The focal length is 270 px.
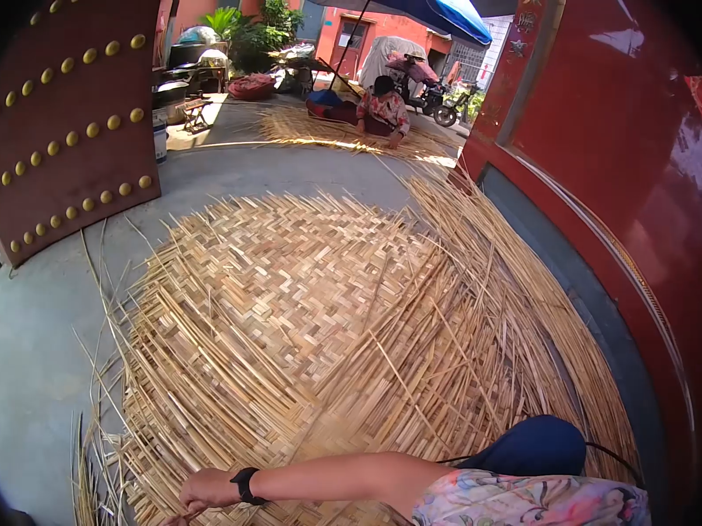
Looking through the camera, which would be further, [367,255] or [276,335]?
[367,255]

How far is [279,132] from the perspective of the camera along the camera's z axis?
7.501ft

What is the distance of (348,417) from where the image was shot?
0.58 meters

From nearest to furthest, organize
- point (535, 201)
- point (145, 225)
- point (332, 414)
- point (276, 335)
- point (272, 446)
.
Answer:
point (272, 446) → point (332, 414) → point (276, 335) → point (145, 225) → point (535, 201)

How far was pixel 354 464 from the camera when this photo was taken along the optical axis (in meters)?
0.25

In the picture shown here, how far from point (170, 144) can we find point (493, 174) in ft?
8.46

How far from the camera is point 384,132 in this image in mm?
3075

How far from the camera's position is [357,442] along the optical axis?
53.9 centimetres

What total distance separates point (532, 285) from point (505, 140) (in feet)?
3.33

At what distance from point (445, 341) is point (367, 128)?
297.7cm

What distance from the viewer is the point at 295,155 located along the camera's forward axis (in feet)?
5.87

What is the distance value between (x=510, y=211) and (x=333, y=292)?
1.38 meters

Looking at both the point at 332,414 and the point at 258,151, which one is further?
the point at 258,151

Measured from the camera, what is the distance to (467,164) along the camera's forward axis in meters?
1.78

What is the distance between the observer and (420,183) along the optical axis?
174.3 cm

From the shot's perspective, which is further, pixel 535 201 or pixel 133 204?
pixel 535 201

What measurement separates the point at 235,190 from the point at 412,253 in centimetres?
86.9

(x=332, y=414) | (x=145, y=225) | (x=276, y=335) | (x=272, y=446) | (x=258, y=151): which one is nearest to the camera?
(x=272, y=446)

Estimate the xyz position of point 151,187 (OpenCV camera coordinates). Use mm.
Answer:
(-929, -366, 971)

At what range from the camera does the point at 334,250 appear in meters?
1.02

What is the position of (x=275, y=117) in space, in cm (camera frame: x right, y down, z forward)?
(-86.4, -170.5, 271.8)

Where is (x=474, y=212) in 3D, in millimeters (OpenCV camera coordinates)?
(812, -337, 1620)

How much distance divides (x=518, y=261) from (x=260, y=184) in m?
1.45
